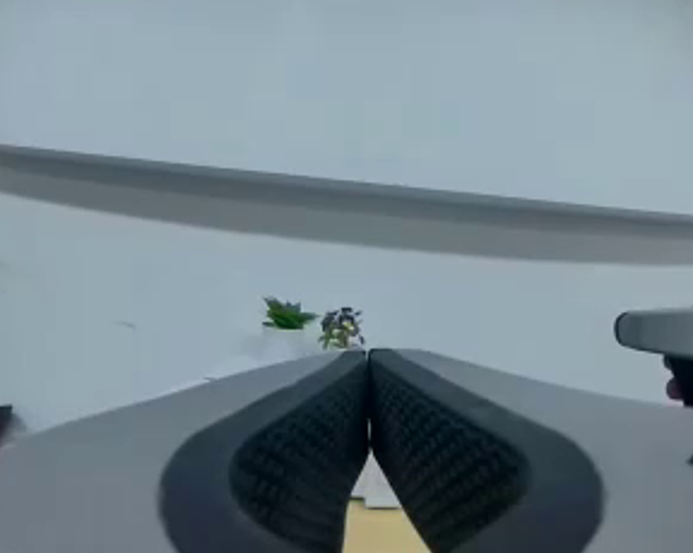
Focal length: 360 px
From the camera, how far is the spot at column 460, row 39? -> 0.921 meters
Guess how far the spot at column 472, row 61 is from the lens. -> 0.921 meters
How much depth separates the spot at column 383, row 135 from the spot at column 446, row 284? -> 0.143 meters
So how far away from us is the spot at column 629, row 104 in this picture? -> 0.922 meters
